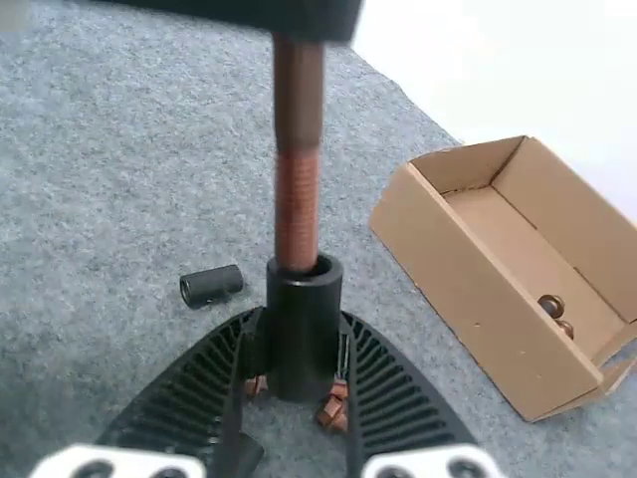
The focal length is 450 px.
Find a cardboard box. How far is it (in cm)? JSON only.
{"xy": [469, 289], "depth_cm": 30.3}
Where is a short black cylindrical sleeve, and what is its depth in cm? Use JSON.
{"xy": [304, 329], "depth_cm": 11.5}
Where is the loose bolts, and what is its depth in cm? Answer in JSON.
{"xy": [332, 414], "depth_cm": 24.2}
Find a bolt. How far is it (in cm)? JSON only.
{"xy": [298, 209], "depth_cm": 11.1}
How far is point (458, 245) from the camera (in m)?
0.301
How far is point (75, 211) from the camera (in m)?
0.284
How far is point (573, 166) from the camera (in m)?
0.449
